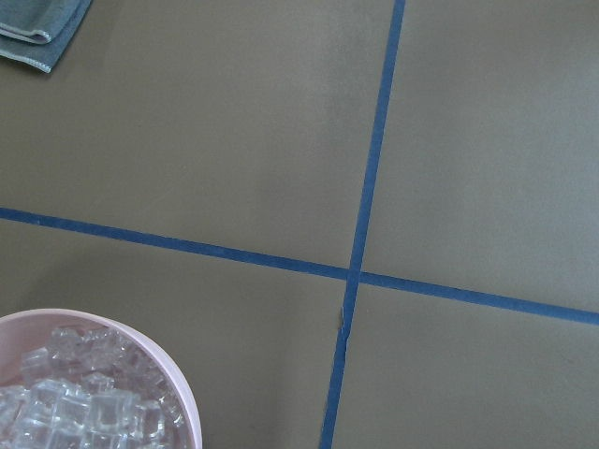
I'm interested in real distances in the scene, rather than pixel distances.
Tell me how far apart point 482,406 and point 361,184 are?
0.212 m

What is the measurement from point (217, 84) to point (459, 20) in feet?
0.766

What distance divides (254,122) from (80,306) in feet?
0.742

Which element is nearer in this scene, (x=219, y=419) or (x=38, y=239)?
(x=219, y=419)

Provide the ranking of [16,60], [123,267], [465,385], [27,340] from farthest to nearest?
[16,60] > [123,267] > [465,385] > [27,340]

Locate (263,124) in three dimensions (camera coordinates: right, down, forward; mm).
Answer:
(-34, -90, 398)

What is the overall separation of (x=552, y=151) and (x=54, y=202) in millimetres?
452

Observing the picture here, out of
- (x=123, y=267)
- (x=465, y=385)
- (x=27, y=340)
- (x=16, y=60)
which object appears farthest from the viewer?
(x=16, y=60)

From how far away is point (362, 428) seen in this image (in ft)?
1.182

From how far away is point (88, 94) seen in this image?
1.343 feet

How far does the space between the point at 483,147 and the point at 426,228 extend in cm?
9.0

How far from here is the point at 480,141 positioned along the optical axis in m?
0.388

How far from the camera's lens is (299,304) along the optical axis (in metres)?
0.376

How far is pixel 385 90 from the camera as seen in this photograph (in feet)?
1.305

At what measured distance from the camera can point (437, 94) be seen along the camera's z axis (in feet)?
1.297

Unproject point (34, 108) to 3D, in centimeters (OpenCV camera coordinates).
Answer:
(-25.3, -10.9, 41.0)

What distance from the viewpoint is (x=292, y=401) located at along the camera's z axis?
0.365 metres

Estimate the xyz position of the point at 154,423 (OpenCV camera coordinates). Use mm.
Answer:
(-107, 148, 319)

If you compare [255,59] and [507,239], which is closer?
[507,239]

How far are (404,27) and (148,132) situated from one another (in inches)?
10.18

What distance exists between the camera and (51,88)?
41.1 centimetres

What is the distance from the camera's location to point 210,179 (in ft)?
1.291

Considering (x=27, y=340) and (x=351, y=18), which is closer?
(x=27, y=340)
